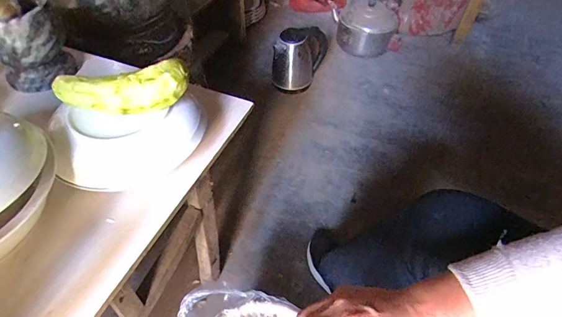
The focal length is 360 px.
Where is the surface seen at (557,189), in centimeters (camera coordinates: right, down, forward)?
(87.3, 9.7, 115.2)

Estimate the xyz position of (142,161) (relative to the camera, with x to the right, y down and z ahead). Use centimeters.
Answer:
(-16.5, 0.4, 43.3)

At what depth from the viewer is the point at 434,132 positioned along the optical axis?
1315mm

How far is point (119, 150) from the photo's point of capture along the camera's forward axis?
428mm

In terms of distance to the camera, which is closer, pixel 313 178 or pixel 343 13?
pixel 313 178

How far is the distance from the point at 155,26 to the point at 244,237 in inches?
22.25

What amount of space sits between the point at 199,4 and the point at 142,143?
3.179ft

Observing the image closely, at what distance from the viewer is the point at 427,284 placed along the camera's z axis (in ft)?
1.244

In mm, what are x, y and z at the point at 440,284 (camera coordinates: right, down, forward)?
(162, 128, 371)

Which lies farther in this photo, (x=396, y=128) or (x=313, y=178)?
(x=396, y=128)

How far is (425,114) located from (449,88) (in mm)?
289

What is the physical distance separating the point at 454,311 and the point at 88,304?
356mm

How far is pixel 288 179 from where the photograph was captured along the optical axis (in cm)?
112.6

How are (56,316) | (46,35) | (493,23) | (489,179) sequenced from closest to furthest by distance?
(56,316) → (46,35) → (489,179) → (493,23)

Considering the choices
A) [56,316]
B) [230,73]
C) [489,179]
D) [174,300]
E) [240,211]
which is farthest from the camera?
[230,73]

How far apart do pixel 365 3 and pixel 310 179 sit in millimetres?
821

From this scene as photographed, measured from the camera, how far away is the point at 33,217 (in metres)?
0.365

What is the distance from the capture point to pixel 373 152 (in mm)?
1209

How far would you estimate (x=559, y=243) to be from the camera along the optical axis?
335mm

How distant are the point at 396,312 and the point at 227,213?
2.362ft

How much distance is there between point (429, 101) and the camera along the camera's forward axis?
55.85 inches

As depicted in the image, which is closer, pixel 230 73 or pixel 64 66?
pixel 64 66

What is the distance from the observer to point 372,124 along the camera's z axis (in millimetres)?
1308
